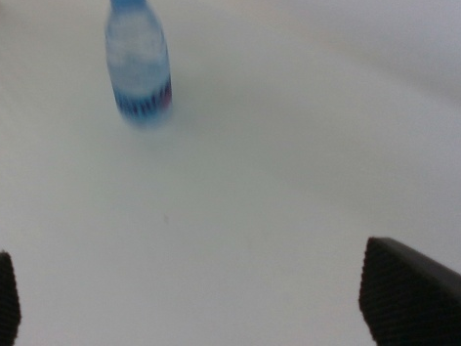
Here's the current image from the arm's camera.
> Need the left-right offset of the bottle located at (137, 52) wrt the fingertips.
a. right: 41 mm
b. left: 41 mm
b
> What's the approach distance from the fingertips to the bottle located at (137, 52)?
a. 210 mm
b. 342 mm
b
